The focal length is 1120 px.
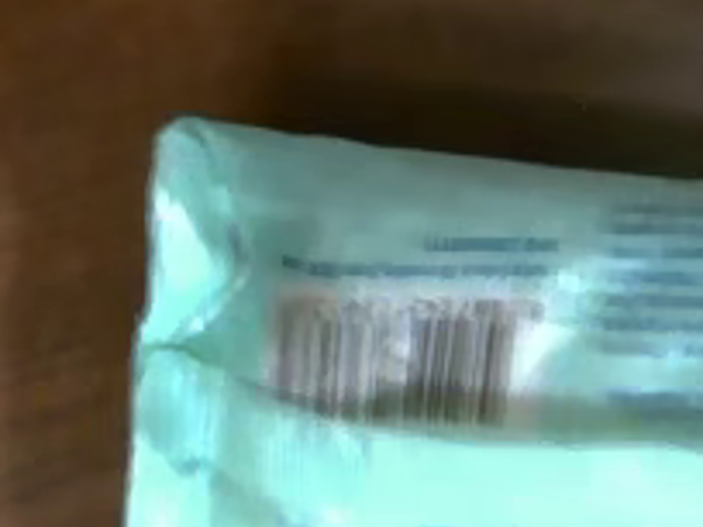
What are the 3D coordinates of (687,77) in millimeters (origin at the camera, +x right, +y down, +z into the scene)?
(41, -23, 149)

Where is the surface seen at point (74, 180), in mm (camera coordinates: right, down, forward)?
(-33, -10, 129)

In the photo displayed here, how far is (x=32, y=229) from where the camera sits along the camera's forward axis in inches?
5.07

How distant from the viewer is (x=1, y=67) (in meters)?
0.122

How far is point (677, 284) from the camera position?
122 millimetres

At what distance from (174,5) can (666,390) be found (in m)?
0.067

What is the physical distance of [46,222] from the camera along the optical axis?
12.9cm

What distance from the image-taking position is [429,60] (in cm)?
13.8

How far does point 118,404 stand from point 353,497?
36 millimetres

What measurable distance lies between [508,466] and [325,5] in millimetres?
56

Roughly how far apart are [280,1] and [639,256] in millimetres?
48

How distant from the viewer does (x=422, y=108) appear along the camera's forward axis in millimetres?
139

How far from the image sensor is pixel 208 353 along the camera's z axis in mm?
118

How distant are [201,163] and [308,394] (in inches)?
1.03

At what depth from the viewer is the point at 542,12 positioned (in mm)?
141

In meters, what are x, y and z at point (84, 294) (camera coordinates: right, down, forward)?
(-0.033, 0.004, 0.133)

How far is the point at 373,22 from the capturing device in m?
0.135
